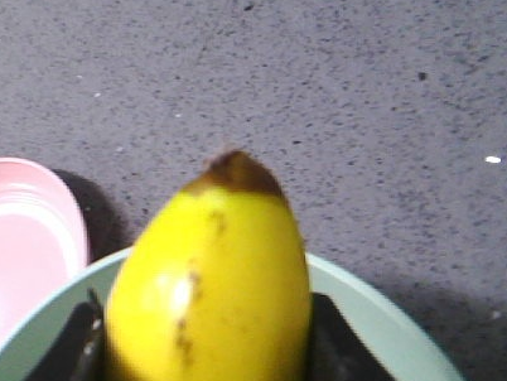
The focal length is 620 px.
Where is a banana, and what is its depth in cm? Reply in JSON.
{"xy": [207, 307], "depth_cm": 8.7}
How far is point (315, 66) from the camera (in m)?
0.35
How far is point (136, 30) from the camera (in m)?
0.45
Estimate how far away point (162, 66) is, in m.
0.41
